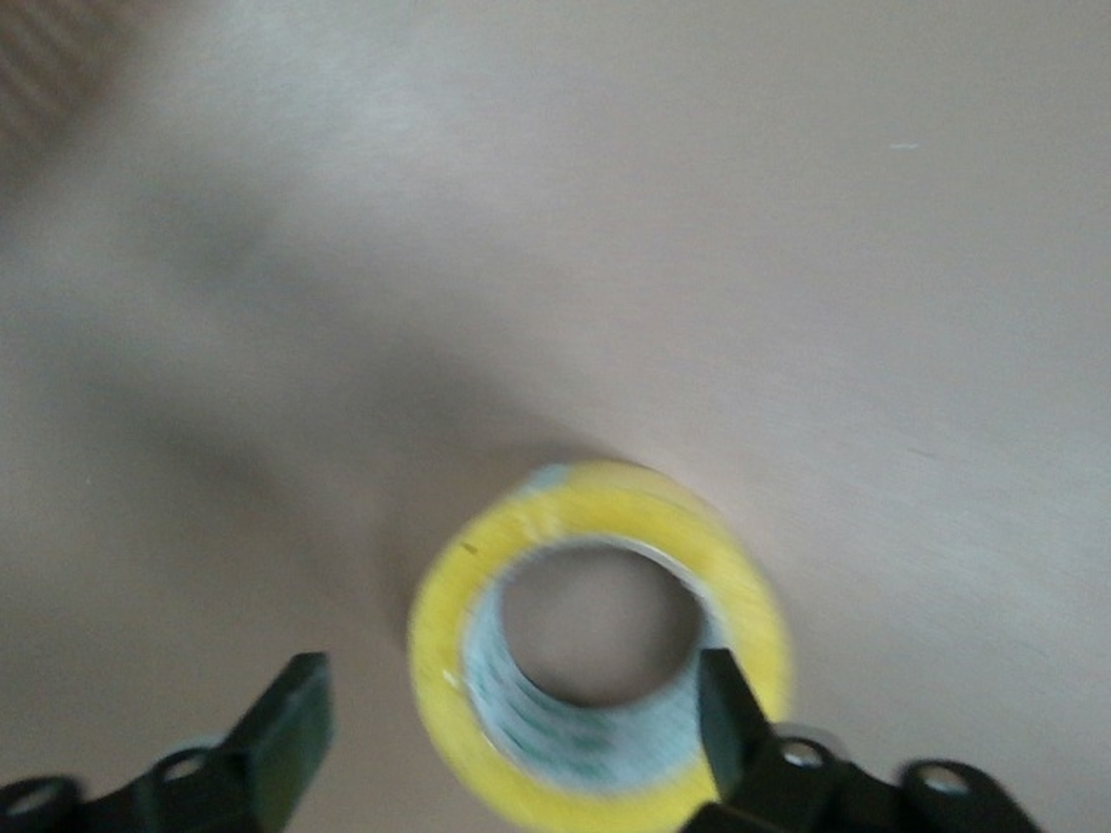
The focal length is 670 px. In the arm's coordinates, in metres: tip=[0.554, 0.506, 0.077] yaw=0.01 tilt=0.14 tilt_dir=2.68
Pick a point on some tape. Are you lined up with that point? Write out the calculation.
Tape: pixel (453, 646)
Where the gripper would land: (554, 573)
Gap right in the image: about -0.025 m
Gap up in the image: about -0.010 m
Image right, in the arm's axes = (cos(yaw), sin(yaw)) = (cos(0.01), sin(0.01)) = (1.000, 0.010)
Image up, in the arm's axes = (-sin(yaw), cos(yaw)) = (-0.010, 1.000)
Move = gap right * image right + gap up * image up = -0.025 * (1.000, 0.010) + (-0.010) * (-0.010, 1.000) = (-0.025, -0.010) m
New position = tip + move = (0.554, 0.506) + (-0.025, -0.010) = (0.529, 0.496) m
Distance to move = sqrt((-0.025)^2 + (-0.010)^2) = 0.027 m
Lined up (within 0.02 m)? 0.027 >= 0.02, so no
